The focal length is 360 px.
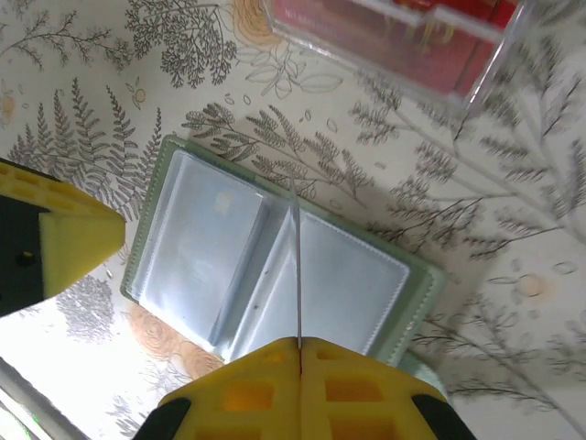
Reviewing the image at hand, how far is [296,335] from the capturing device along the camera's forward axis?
0.17 metres

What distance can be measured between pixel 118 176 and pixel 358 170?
5.91 inches

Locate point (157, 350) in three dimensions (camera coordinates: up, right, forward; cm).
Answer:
(-8.2, -8.7, 22.2)

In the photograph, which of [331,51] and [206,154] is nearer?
[331,51]

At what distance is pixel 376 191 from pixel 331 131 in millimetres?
35

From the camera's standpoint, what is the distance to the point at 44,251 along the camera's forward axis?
12.9 centimetres

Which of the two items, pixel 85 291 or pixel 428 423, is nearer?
pixel 428 423

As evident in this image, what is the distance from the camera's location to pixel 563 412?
14.2cm

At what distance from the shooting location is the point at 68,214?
13.3 centimetres

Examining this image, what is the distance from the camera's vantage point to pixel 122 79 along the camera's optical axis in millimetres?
212

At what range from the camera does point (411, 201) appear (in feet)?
0.51

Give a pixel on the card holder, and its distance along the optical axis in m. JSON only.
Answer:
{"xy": [275, 275], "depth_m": 0.176}

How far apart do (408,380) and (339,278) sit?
0.10 meters

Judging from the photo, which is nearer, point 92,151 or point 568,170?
point 568,170

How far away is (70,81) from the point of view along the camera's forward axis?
22.9 centimetres

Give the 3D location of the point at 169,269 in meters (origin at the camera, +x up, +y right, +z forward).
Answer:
(-0.028, -0.071, 0.200)

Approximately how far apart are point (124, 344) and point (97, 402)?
57 mm

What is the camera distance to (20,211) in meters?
0.12

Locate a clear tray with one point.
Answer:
[476, 78]
